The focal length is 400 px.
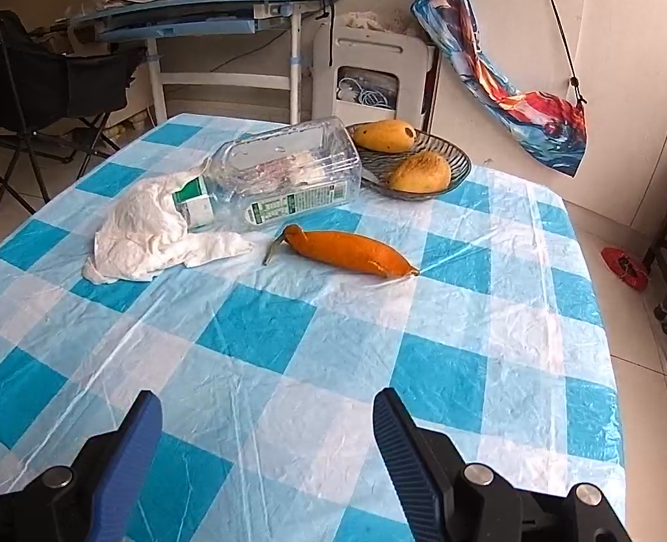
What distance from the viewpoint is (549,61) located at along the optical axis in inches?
36.07

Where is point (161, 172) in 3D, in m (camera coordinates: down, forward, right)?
(-0.100, 0.362, -0.167)

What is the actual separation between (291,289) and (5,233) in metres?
1.212

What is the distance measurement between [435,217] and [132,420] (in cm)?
29.9

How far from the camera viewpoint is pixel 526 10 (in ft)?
2.782

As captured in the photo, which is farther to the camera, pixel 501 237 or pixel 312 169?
pixel 501 237

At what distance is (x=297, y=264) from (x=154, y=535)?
7.60 inches

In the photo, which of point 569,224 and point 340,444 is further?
point 569,224

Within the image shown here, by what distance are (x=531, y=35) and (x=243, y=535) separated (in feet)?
4.087

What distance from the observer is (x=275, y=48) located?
51.23 inches

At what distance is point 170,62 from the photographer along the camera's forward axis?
1.416 metres

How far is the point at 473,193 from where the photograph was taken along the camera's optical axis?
14.82 inches

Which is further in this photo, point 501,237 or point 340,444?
point 501,237

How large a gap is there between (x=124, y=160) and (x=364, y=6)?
3.862ft

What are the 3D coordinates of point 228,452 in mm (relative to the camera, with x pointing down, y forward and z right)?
(84, 167, -47)

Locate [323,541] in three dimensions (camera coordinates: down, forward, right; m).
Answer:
(0.112, 0.140, 0.000)

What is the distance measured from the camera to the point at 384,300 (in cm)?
25.5

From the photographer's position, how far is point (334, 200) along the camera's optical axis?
29.6 cm

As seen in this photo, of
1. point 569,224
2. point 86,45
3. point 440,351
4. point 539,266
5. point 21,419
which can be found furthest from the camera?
point 86,45

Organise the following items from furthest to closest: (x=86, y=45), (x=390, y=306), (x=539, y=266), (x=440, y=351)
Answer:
(x=86, y=45) > (x=539, y=266) > (x=390, y=306) > (x=440, y=351)

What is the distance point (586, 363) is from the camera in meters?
0.224

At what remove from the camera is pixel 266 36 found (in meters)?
1.285

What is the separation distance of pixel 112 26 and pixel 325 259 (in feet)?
4.252
